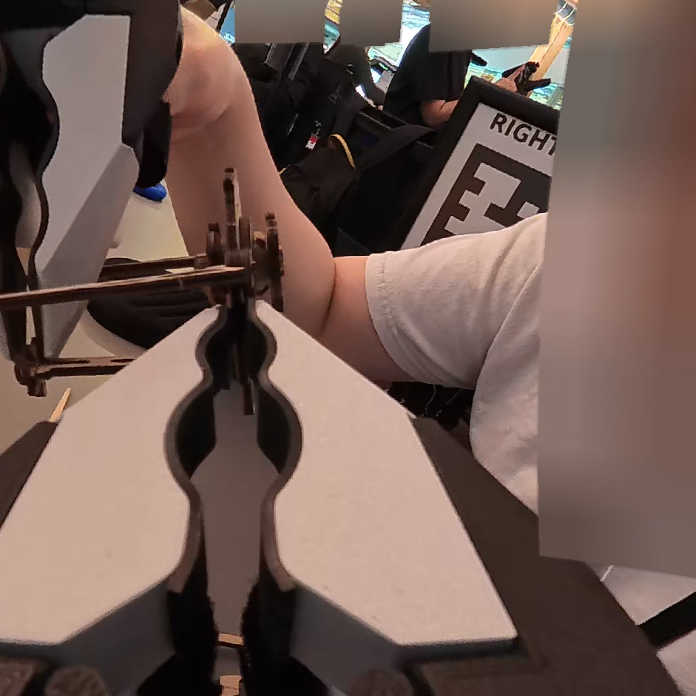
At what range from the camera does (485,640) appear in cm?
6.7

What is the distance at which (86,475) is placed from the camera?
7.9 cm

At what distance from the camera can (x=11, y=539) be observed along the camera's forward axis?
0.07 m

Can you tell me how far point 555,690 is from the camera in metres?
0.06

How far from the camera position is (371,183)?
1633mm

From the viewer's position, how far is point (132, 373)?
0.10 m

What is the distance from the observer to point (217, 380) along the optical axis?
11.9cm

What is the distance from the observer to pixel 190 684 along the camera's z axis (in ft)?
0.71
